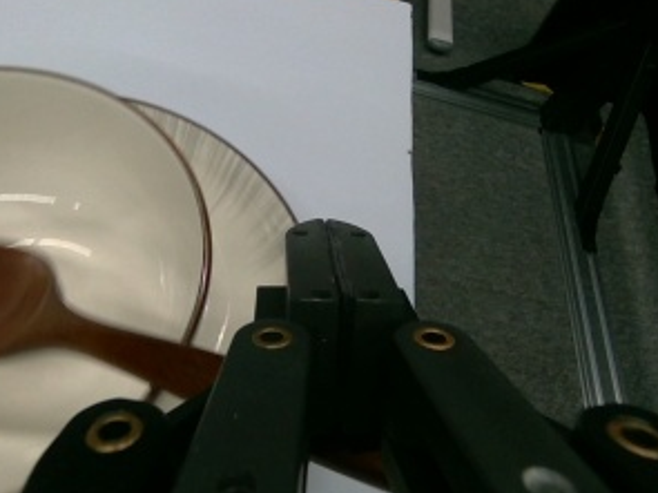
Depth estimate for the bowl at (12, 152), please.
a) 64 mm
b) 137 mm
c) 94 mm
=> b) 137 mm
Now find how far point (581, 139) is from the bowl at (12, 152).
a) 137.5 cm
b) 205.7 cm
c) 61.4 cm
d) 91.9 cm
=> a) 137.5 cm
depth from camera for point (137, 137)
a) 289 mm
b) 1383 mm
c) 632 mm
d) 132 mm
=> d) 132 mm
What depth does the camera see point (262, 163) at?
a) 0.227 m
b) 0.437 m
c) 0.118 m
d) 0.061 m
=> a) 0.227 m
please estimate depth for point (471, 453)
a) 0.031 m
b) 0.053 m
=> b) 0.053 m
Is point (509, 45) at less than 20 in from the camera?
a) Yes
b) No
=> b) No
